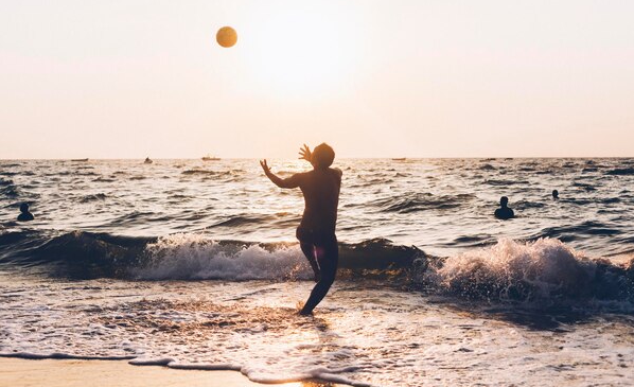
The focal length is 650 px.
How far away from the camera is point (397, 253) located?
539 inches

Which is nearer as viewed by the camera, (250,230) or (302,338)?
(302,338)

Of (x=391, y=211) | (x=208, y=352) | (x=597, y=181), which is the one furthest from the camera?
(x=597, y=181)

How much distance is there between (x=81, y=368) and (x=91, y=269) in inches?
339

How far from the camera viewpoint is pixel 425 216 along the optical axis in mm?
22397

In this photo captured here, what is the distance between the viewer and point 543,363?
21.1ft

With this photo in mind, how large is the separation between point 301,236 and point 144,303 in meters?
2.94

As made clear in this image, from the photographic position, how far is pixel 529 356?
6.69 m

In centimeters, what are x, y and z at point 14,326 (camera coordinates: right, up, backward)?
(-383, -168, -815)

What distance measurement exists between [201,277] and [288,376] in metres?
7.33

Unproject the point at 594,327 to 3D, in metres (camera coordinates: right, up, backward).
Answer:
(3.53, -1.70, -8.26)

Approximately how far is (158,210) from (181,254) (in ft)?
37.7

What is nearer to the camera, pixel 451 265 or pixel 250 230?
pixel 451 265

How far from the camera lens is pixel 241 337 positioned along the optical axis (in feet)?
24.7

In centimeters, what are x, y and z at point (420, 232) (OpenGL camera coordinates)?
(292, -111, -1825)

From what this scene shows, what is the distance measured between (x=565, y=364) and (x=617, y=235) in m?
11.6

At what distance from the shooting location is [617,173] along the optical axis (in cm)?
6045

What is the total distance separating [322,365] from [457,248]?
9.51 meters

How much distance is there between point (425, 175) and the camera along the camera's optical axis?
60044 mm

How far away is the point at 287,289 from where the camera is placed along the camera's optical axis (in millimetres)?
11372

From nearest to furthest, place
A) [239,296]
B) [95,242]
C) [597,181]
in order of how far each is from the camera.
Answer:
[239,296] → [95,242] → [597,181]

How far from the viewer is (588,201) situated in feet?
94.5
